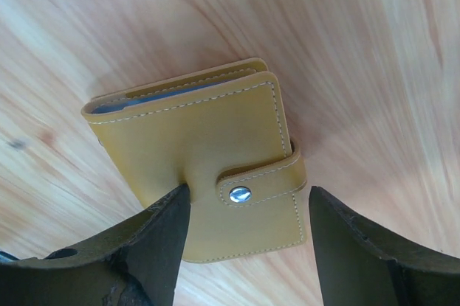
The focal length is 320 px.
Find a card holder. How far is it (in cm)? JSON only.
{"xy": [190, 130], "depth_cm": 12.3}
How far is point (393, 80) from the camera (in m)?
0.14
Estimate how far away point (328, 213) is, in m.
0.11
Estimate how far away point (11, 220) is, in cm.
16.9
